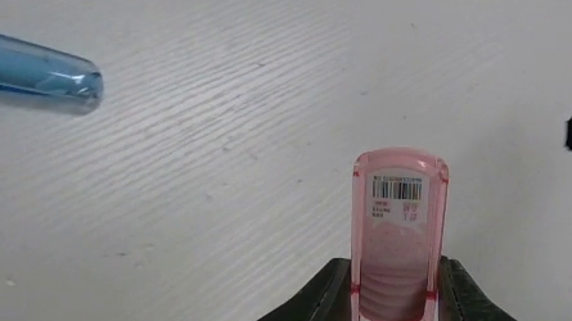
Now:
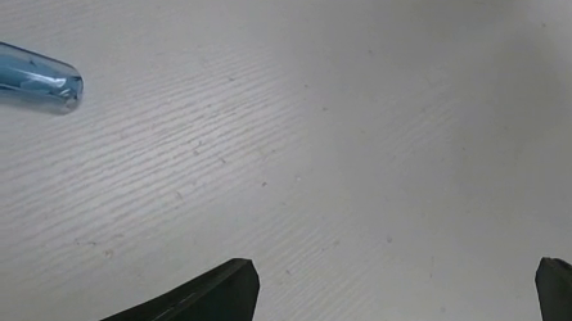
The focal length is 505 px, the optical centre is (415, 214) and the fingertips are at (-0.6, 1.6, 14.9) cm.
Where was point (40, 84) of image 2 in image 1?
[57, 84]
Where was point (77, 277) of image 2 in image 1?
[110, 294]
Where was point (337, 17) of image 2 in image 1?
out of view
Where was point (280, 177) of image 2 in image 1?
[317, 173]
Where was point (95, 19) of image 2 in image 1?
[112, 4]
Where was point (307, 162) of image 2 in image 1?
[345, 154]
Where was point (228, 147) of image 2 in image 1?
[259, 141]
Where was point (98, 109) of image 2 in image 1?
[120, 106]
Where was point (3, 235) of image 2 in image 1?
[31, 250]
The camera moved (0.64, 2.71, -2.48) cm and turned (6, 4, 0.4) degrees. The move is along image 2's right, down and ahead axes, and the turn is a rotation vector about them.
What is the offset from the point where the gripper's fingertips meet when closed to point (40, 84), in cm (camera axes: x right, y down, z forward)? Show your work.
Match in image 1: (57, 84)
Lens distortion: small
Corrected for the turn = (57, 84) rotated by (-6, -4, -0.4) degrees = (9, 136)
Disparity in y = 136 - 84 = 52 px
Pixels from centre = 136 - 214 = -78 px
Depth = (focal length · move down - pixels from centre · move ahead) / disparity = (505 · 2.71 - (-78) · (-2.48)) / 52 = (1368.55 - 193.44) / 52 = 1175.11 / 52 = 22.6 cm
Right of the camera ≈ -17.0 cm
Down from the camera ≈ -5.9 cm
From the fingertips = (right, down, depth) - fingertips = (-17.0, -5.9, 22.6) - (-0.6, 1.6, 14.9) = (-16.4, -7.5, 7.7) cm
Between the fingers? no
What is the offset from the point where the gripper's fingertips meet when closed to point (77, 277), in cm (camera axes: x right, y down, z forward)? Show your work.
Match in image 1: (110, 294)
Lens distortion: small
Corrected for the turn = (110, 294) rotated by (-6, -4, -0.4) degrees = (52, 357)
Disparity in y = 357 - 277 = 80 px
Pixels from centre = 357 - 214 = 143 px
Depth = (focal length · move down - pixels from centre · move ahead) / disparity = (505 · 2.71 - 143 · (-2.48)) / 80 = (1368.55 - (-354.64)) / 80 = 1723.19 / 80 = 21.5 cm
Right of the camera ≈ -14.6 cm
Down from the camera ≈ 2.8 cm
From the fingertips = (right, down, depth) - fingertips = (-14.6, 2.8, 21.5) - (-0.6, 1.6, 14.9) = (-14.0, 1.2, 6.6) cm
Between the fingers? no
